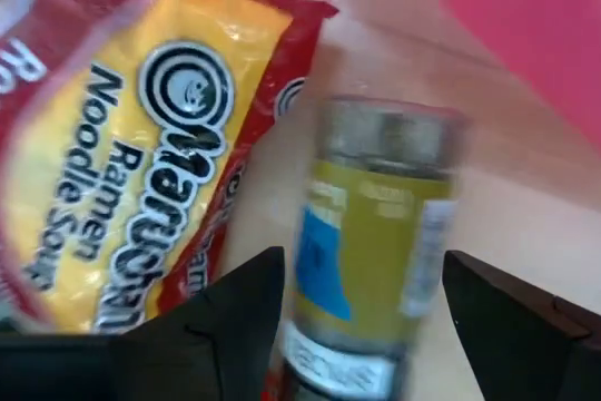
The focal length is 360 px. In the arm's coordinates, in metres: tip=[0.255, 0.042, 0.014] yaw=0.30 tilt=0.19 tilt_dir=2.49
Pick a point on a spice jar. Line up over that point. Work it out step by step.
Spice jar: pixel (373, 241)
Where the gripper would land: (366, 263)
Error right in the picture ≈ 0.002 m
Error up in the picture ≈ 0.011 m
Picture right, in the arm's axes = (cos(yaw), sin(yaw)) = (cos(0.30), sin(0.30)) = (0.955, 0.296)
Picture up, in the arm's axes = (-sin(yaw), cos(yaw)) = (-0.296, 0.955)
Move = error right × picture right + error up × picture up = 0.002 × (0.955, 0.296) + 0.011 × (-0.296, 0.955) = (-0.001, 0.011) m
New position = tip + move = (0.255, 0.042) + (-0.001, 0.011) = (0.254, 0.053) m
Length of the move = √((-0.001)² + 0.011²) = 0.011 m
Lined up before moving (within 0.02 m)? 0.011 < 0.02, so yes
